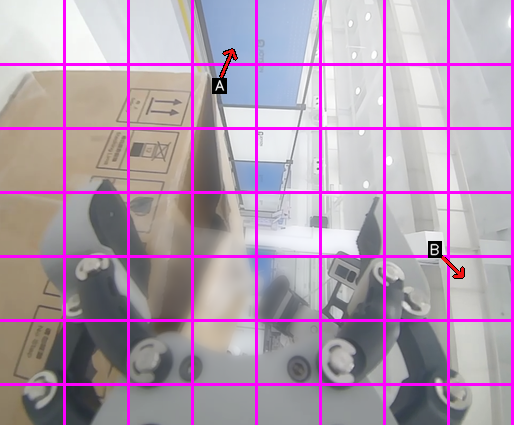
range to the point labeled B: 5.6 m
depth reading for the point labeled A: 2.3 m
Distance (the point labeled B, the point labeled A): 6.4 m
